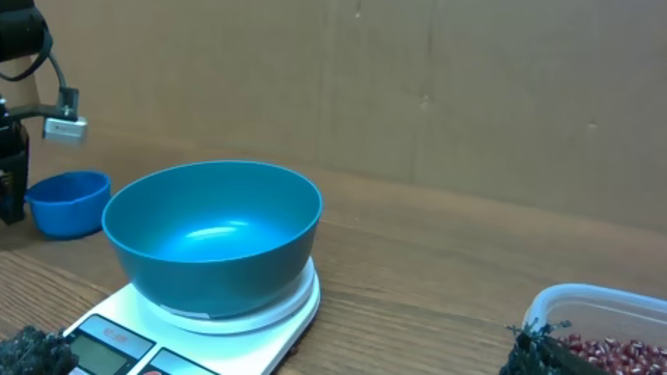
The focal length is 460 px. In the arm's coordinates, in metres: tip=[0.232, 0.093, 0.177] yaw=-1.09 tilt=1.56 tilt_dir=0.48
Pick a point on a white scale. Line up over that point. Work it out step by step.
White scale: at (148, 357)
Going straight down, the gripper lands: below the image
Offset right in the image ≈ -0.099 m
Offset up in the image ≈ 0.169 m
Image right, in the arm's axes = (cos(yaw), sin(yaw)) = (cos(-1.09), sin(-1.09)) = (0.462, -0.887)
Image up, in the arm's axes = (-sin(yaw), cos(yaw)) = (0.887, 0.462)
Move = offset right · image right + offset up · image up = -0.099 · (0.462, -0.887) + 0.169 · (0.887, 0.462) = (0.104, 0.166) m
New position = tip + move = (0.232, 0.093) + (0.104, 0.166) = (0.336, 0.259) m
Length of the move = √(0.104² + 0.166²) = 0.196 m
Lined up before the move (within 0.02 m)? 0.196 ≥ 0.02, so no
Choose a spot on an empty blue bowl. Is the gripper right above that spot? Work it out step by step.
Empty blue bowl: at (212, 240)
Going straight down, the gripper lands: below the image
Offset right in the image ≈ -0.071 m
Offset up in the image ≈ 0.291 m
Image right, in the arm's axes = (cos(yaw), sin(yaw)) = (cos(-1.09), sin(-1.09)) = (0.462, -0.887)
Image up, in the arm's axes = (-sin(yaw), cos(yaw)) = (0.887, 0.462)
Move = offset right · image right + offset up · image up = -0.071 · (0.462, -0.887) + 0.291 · (0.887, 0.462) = (0.225, 0.197) m
New position = tip + move = (0.232, 0.093) + (0.225, 0.197) = (0.457, 0.290) m
Length of the move = √(0.225² + 0.197²) = 0.299 m
Lined up (within 0.02 m)? 0.299 ≥ 0.02, so no
